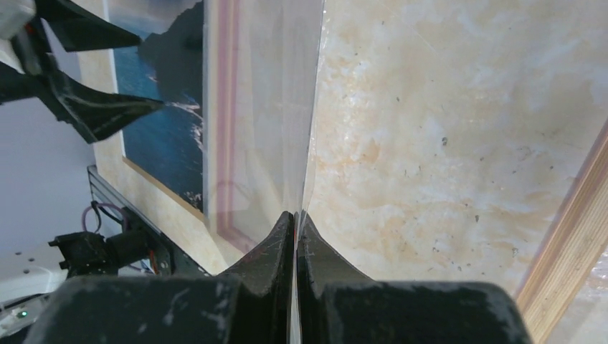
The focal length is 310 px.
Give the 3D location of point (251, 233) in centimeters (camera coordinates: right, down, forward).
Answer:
(-6.5, 7.3, 38.3)

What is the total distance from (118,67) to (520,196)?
22.52 inches

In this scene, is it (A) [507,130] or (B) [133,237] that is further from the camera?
(B) [133,237]

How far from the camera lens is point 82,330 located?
0.098 feet

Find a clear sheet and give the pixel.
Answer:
(265,107)

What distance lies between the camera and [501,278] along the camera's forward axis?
20.8 cm

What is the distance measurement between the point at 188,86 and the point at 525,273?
1.258 feet

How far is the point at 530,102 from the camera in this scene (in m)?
0.174

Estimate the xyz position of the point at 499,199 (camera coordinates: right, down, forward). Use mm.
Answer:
(125, 16, 197)

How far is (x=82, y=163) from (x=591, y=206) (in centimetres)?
92.1

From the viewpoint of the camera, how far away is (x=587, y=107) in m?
0.160

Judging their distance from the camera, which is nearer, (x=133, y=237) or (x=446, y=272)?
(x=446, y=272)

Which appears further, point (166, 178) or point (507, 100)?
point (166, 178)

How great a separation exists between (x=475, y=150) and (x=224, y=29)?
26.7 centimetres

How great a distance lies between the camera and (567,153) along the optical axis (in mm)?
170

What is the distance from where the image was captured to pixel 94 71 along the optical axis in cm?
58.7

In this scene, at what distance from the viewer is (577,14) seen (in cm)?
15.4

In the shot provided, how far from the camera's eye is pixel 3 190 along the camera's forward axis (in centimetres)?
65.9
